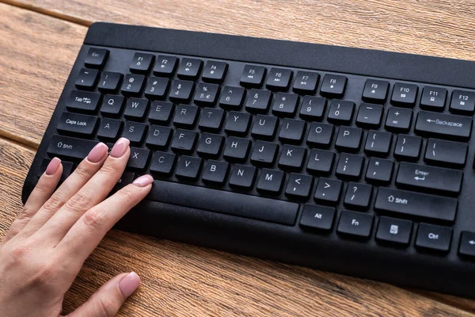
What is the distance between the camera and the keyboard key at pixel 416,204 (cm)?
51.9
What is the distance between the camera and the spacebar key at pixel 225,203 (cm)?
55.4
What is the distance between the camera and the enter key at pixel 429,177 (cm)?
52.4
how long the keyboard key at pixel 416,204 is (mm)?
50
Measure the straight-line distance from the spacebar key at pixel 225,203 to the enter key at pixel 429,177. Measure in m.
0.133
